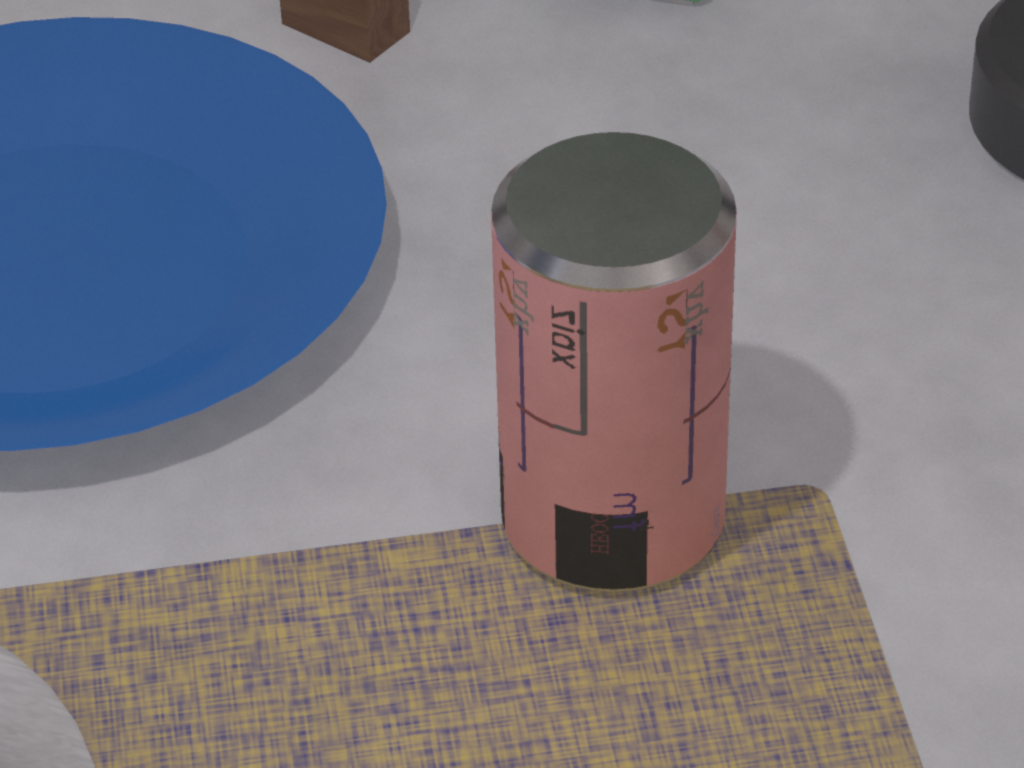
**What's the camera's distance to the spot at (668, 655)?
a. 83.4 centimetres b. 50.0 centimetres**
a. 83.4 centimetres

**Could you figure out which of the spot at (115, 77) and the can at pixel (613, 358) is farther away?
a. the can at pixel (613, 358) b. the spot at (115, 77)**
b. the spot at (115, 77)

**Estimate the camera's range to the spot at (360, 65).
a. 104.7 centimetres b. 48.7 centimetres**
a. 104.7 centimetres

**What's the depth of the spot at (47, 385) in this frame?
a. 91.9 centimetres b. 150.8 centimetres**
a. 91.9 centimetres

